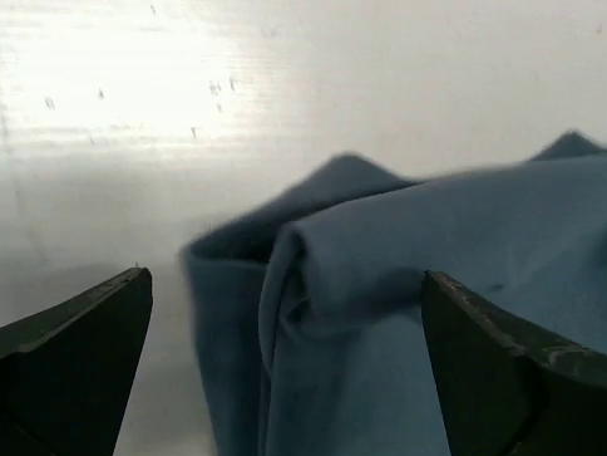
From this vantage point, how far off is the point at (x=142, y=374)?
Answer: approx. 197 millimeters
From the blue cloth located at (x=474, y=246), how far is the point at (x=70, y=358)?
Answer: approx. 146 millimeters
